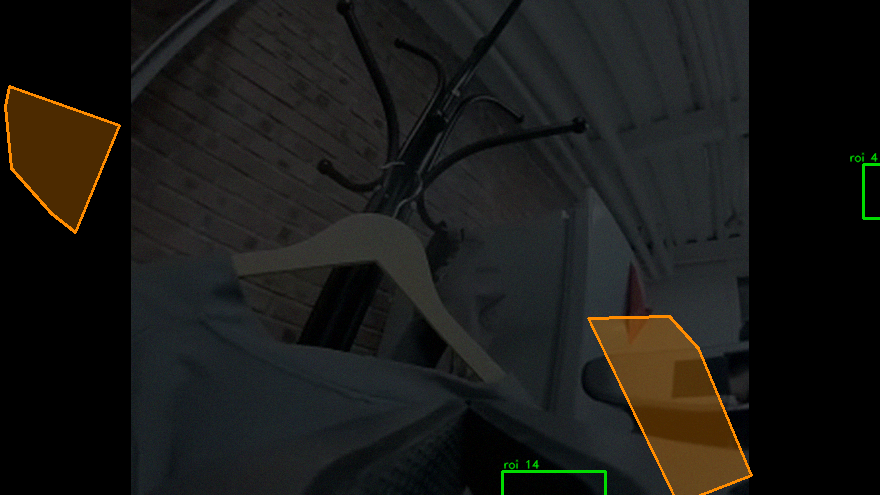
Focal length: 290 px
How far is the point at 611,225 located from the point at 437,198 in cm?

Approximately 66.8cm.

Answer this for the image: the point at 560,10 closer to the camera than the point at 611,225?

nope

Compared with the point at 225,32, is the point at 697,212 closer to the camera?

nope

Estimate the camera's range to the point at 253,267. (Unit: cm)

I'd estimate 21.9cm.

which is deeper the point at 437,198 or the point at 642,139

It's the point at 642,139.

